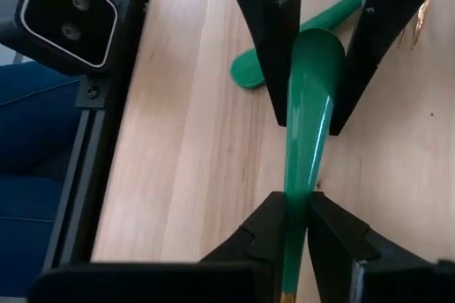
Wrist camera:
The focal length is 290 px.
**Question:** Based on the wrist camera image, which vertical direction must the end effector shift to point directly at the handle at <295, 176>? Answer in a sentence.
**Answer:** Seen from the hand camera, aiming at the handle at <295, 176> calls for a shift up.

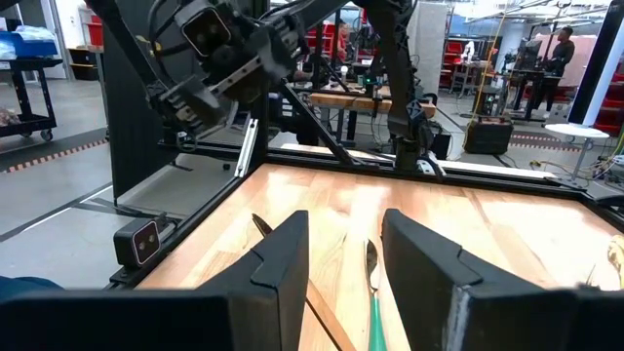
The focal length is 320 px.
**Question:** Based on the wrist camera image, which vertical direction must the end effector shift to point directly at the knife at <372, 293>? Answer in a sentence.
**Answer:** Seen from the hand camera, aiming at the knife at <372, 293> calls for a shift down.

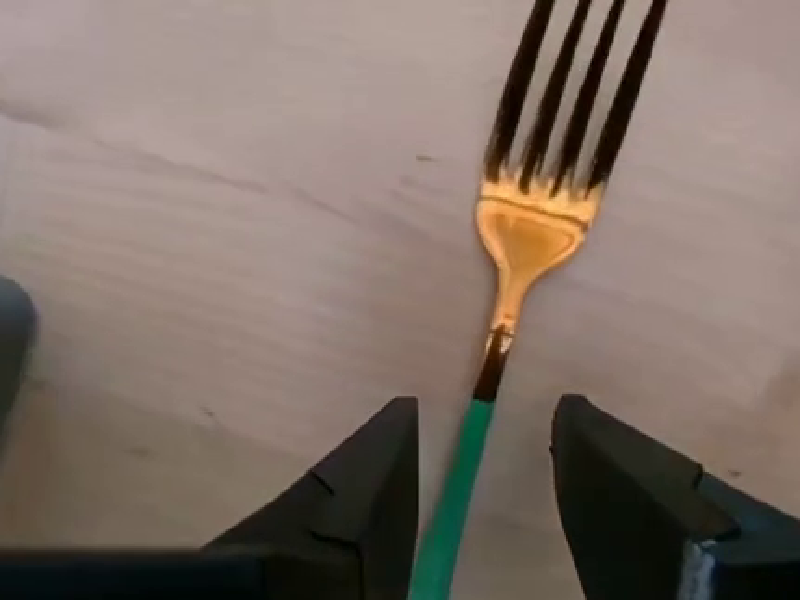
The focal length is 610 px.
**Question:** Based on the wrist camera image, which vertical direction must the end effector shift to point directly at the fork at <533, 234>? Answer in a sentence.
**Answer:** Seen from the hand camera, aiming at the fork at <533, 234> calls for a shift up.

